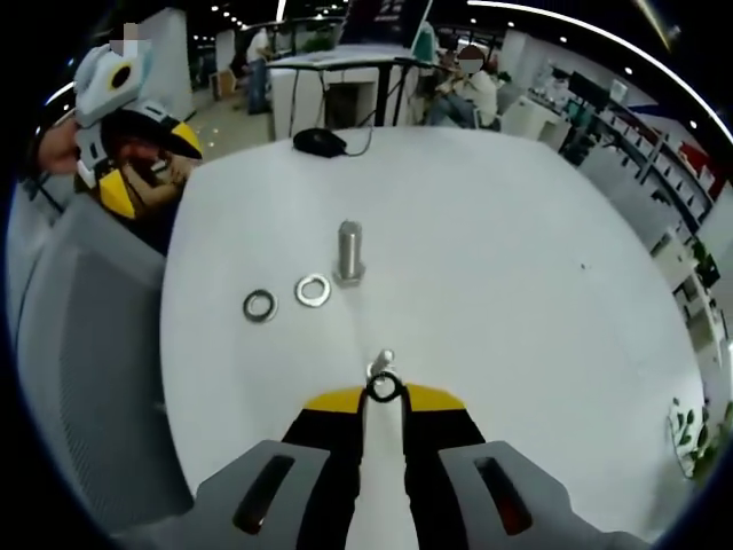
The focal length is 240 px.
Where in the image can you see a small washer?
(384, 387)

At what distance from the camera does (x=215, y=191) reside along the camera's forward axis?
315mm

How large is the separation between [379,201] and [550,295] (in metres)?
0.27

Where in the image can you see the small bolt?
(381, 364)

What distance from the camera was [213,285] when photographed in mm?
223

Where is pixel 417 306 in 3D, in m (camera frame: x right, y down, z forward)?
(0.041, 0.027, 0.234)

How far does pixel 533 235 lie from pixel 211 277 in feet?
1.47

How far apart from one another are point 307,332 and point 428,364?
11.2 centimetres

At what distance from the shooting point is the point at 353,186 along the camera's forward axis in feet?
1.10

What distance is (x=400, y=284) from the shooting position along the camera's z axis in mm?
246

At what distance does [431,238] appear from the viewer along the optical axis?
0.945 ft

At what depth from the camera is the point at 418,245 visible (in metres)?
0.28

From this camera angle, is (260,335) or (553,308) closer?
(260,335)

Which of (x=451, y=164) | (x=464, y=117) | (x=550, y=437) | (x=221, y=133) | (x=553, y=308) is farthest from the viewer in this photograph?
(x=221, y=133)

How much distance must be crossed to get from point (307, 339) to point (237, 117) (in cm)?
386.1

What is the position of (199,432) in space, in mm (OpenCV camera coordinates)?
(-155, 135, 139)

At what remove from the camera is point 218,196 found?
0.31m

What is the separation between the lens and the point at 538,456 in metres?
0.15

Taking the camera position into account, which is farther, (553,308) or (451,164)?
(451,164)
